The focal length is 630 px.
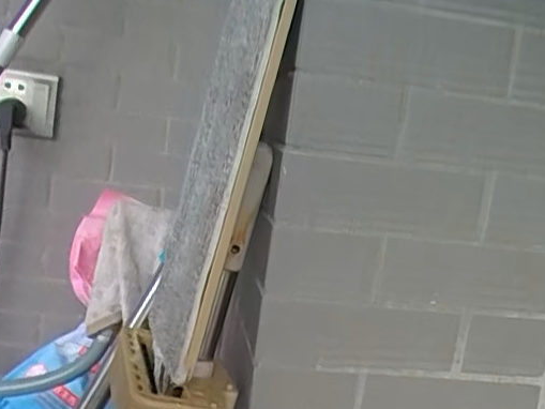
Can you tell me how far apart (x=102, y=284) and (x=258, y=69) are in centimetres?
30.3

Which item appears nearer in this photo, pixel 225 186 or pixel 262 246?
pixel 225 186

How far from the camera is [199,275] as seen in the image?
40.5cm

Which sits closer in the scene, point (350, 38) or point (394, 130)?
point (350, 38)

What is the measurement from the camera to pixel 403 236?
1.410 ft

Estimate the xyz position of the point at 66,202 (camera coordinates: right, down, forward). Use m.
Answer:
(-0.272, -0.002, 0.839)

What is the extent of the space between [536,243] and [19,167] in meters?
0.637

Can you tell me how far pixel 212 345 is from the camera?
46.8 cm

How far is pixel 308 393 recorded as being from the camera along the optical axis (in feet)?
1.450

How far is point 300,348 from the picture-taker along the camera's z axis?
43.7 cm

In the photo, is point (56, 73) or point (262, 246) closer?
point (262, 246)

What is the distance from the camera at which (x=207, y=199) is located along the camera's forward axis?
415 mm

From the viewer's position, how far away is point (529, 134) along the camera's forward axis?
449 mm

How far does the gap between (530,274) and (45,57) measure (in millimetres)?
638

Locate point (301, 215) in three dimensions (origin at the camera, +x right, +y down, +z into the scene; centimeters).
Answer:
(1.9, 0.7, 41.6)

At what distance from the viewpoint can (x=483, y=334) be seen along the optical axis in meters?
0.456

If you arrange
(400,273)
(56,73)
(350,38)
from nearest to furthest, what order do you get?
(350,38), (400,273), (56,73)

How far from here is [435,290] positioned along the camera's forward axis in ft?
1.457

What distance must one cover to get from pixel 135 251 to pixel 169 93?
0.920 ft

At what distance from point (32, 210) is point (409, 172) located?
0.589m

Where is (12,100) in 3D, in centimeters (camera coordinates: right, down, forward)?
(-31.7, -12.7, 77.2)

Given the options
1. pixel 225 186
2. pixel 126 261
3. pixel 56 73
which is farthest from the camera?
pixel 56 73

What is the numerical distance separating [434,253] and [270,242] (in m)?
0.114
